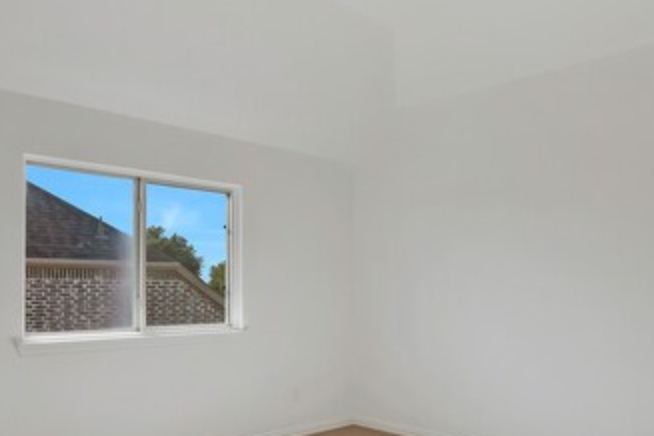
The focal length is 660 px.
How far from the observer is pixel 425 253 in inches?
193

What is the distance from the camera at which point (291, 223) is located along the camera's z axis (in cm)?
506

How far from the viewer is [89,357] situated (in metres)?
3.85

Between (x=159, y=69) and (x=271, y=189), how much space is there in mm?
1427

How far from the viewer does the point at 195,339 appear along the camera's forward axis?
4.38m

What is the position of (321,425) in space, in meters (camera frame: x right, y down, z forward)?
(-0.04, 1.64, 5.08)

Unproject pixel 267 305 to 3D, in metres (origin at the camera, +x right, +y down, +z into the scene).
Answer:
(-0.44, 0.65, 4.85)

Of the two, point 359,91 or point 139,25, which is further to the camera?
point 359,91

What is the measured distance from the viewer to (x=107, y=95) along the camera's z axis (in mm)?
3865

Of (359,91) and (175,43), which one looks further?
(359,91)

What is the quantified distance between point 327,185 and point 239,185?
0.85m

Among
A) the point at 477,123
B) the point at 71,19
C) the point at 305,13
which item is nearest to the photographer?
the point at 71,19

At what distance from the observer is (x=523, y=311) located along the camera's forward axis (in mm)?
4256

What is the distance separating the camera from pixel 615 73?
3931 mm

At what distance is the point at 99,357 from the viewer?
3900 millimetres

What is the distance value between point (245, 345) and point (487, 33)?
2.62m

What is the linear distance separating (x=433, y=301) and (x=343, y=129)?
1.45 meters

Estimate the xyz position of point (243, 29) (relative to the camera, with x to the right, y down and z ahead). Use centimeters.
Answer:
(-45, -102, 374)

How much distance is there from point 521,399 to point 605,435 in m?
0.58

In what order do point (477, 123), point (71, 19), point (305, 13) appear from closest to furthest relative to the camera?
point (71, 19)
point (305, 13)
point (477, 123)

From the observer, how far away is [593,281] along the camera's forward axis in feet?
12.9

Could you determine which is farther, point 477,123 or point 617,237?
point 477,123

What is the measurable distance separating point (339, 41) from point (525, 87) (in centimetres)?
125
